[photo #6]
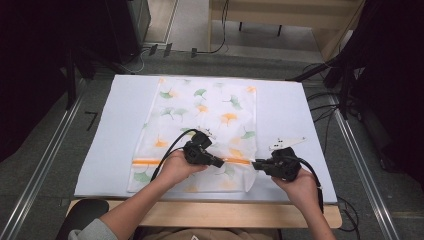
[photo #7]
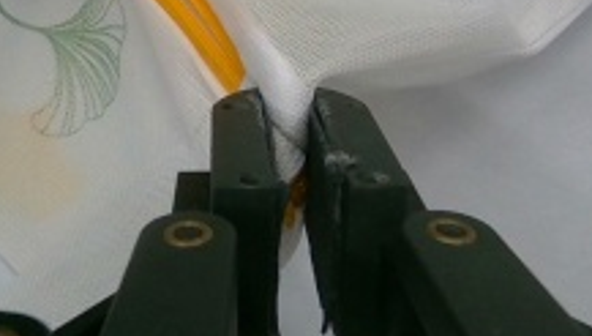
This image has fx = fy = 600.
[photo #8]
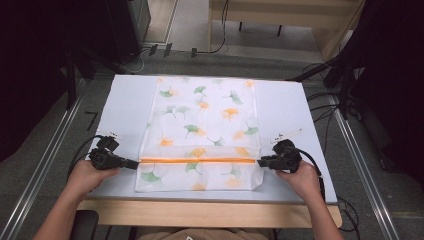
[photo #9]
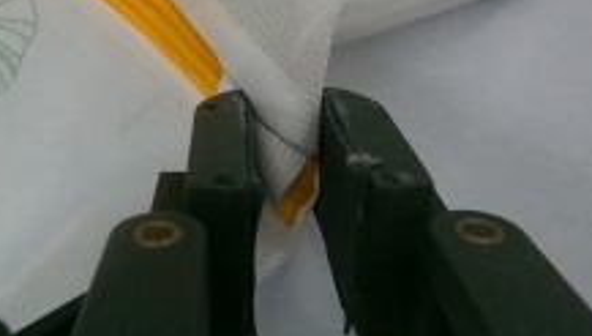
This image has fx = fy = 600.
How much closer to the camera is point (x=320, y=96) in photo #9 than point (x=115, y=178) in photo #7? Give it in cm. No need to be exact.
7 cm.
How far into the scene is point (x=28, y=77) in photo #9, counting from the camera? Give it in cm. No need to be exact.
13 cm.
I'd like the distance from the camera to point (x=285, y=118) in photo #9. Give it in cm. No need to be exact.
10 cm.
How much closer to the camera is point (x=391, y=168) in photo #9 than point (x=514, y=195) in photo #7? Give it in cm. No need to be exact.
8 cm.
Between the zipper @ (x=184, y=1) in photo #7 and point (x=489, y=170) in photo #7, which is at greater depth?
Point (x=489, y=170) in photo #7.
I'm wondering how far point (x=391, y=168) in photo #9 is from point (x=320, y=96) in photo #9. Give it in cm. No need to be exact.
3 cm.
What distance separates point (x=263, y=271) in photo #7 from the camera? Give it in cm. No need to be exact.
8 cm.
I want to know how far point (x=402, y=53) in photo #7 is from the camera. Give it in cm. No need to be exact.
13 cm.
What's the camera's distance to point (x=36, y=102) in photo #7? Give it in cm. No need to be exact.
18 cm.
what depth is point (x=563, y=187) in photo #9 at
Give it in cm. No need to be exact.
12 cm.
